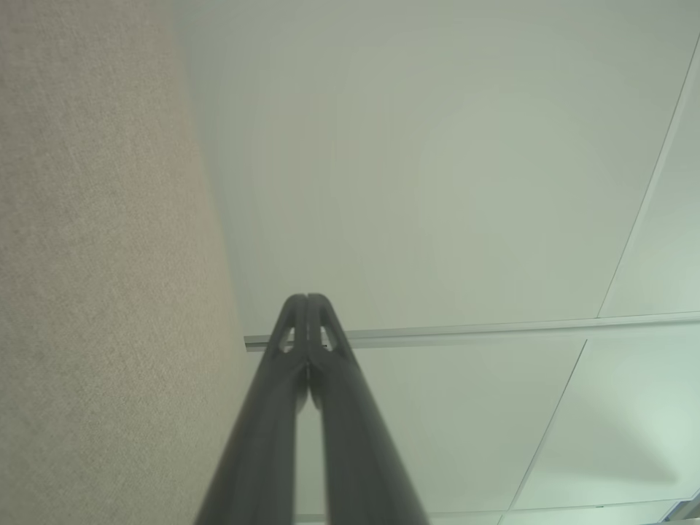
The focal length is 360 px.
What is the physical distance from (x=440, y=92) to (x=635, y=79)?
0.982 feet

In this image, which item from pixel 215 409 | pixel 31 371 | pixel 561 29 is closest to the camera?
pixel 31 371

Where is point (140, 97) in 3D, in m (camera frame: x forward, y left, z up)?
(0.252, 0.159, 0.126)

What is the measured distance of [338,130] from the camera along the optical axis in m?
0.59

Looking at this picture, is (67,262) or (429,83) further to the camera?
(429,83)

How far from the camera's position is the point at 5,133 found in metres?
0.14

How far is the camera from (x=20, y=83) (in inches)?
5.64

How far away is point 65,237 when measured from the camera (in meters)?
0.17

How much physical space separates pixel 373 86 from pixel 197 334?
1.477 feet

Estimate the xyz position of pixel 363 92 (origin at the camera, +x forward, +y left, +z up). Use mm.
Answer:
(565, -20, 268)

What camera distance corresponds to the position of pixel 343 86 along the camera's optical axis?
0.56 metres

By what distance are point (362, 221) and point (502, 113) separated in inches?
11.23

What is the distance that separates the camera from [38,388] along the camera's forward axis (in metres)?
0.15

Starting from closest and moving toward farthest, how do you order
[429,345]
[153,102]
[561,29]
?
[153,102], [561,29], [429,345]

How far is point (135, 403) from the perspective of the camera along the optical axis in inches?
9.12

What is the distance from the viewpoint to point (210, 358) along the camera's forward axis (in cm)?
37.9

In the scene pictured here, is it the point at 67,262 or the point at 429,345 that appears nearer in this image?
the point at 67,262

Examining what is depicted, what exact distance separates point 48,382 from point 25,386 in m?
0.01

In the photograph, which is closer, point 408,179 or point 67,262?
point 67,262

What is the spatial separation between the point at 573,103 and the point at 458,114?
17.7cm

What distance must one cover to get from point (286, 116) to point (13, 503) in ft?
1.83

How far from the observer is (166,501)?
0.27 m

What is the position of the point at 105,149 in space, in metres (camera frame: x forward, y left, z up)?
(0.206, 0.153, 0.071)
